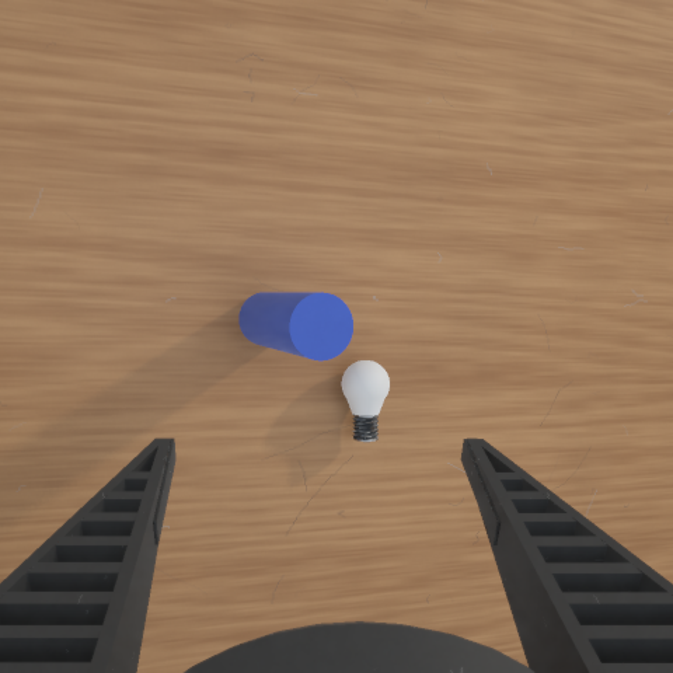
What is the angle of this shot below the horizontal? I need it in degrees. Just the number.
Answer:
68
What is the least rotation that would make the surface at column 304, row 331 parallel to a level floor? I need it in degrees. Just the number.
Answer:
0
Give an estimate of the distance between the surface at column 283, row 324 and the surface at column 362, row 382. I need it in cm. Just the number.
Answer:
7
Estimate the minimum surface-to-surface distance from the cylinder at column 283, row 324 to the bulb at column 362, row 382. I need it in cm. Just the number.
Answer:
3
